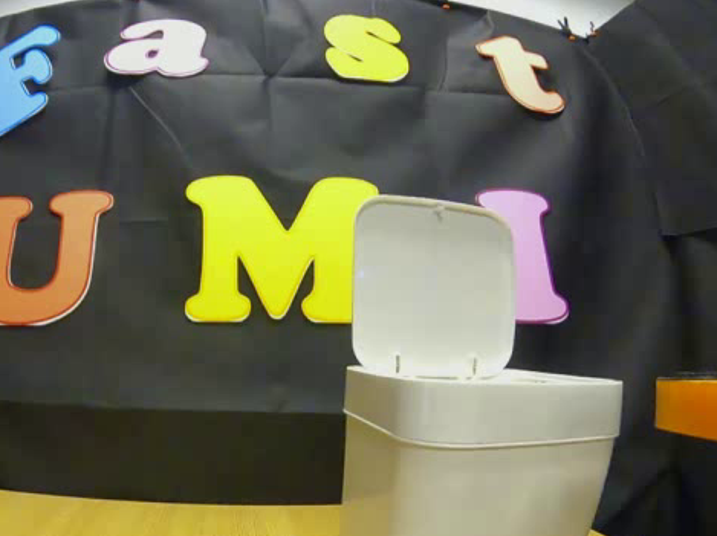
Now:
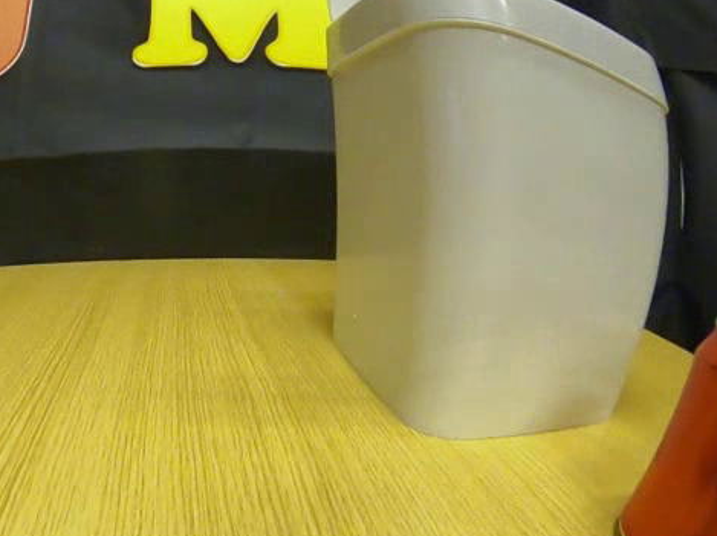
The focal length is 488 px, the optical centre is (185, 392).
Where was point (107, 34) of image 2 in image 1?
[163, 280]
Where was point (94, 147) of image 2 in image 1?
[149, 399]
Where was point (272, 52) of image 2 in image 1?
[308, 307]
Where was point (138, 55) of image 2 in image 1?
[190, 308]
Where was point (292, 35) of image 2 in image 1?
[325, 290]
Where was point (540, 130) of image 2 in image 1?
[486, 512]
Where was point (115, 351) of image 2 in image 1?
out of view
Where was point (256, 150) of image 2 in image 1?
[289, 407]
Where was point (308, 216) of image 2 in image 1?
[332, 465]
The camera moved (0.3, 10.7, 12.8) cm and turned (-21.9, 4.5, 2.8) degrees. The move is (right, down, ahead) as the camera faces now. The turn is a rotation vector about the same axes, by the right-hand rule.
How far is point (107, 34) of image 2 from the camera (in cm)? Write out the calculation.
In image 1: (163, 280)
Lens distortion: too large to triangulate
Depth by eye: about 50.5 cm
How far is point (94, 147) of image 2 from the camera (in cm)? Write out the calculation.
In image 1: (149, 399)
Lens distortion: too large to triangulate
Depth by eye: about 57.2 cm
